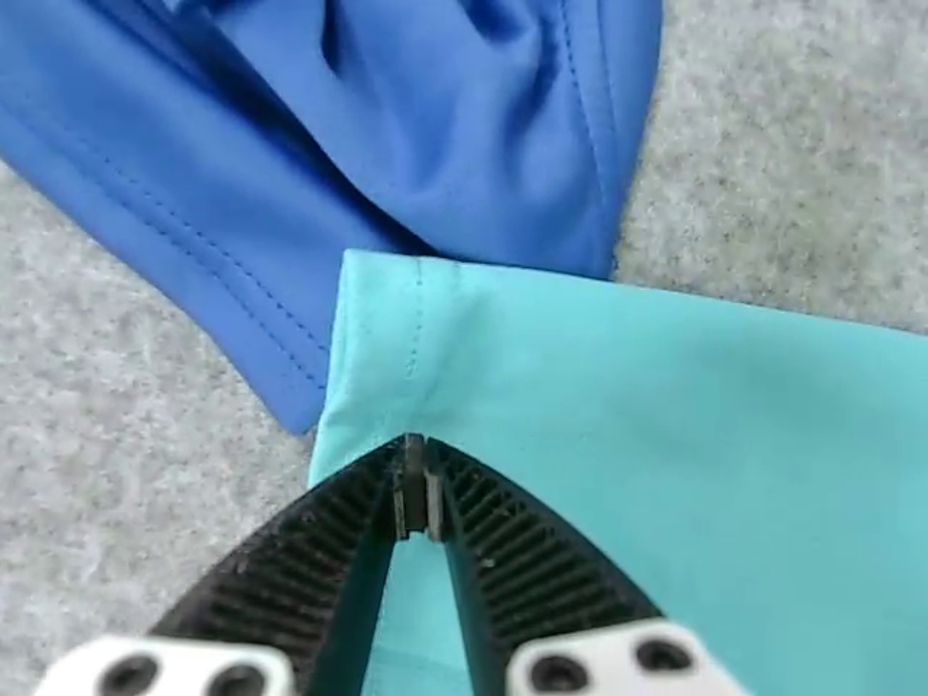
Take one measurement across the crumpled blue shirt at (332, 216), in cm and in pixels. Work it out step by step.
True span ≈ 10.7 cm
Edges: (71, 216), (619, 216)
Span in the image = 619 − 71 = 548 px
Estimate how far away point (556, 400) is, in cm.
12.9
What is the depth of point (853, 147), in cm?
14.3
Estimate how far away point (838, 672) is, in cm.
14.0
